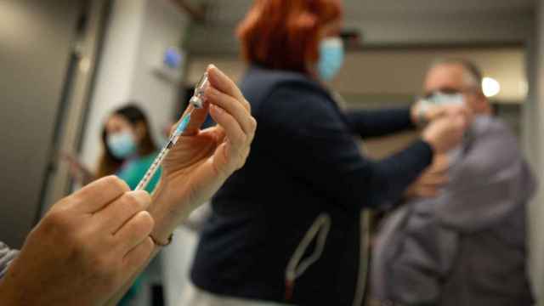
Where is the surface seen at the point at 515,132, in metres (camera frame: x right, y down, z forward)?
(1.15, -0.10, 2.15)

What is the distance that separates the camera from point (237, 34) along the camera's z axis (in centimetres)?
67

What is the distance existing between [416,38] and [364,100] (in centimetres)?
40

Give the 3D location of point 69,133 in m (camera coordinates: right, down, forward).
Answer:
(-0.14, -0.01, 0.32)

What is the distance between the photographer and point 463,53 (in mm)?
2221

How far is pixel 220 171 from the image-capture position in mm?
341

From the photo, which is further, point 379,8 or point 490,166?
point 379,8

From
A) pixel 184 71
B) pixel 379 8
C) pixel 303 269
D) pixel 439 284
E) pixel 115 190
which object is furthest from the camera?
pixel 379 8

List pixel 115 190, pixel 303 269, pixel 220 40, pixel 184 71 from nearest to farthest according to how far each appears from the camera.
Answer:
pixel 115 190
pixel 303 269
pixel 184 71
pixel 220 40

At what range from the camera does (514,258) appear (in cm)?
120

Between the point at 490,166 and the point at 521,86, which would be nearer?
the point at 490,166

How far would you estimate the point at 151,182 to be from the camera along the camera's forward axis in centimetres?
36

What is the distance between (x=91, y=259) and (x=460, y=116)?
0.70 meters

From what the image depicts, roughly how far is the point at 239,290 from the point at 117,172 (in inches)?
9.4

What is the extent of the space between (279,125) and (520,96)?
2022 mm

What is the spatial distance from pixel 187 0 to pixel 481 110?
1139 mm

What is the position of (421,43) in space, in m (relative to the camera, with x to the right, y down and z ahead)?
(0.74, -0.54, 2.26)

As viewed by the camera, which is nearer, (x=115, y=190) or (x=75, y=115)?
(x=115, y=190)

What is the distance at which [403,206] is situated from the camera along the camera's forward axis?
52.0 inches

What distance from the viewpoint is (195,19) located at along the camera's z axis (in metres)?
0.67

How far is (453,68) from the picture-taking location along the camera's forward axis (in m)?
1.40

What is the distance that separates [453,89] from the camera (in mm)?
1299

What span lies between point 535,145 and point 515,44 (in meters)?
0.51
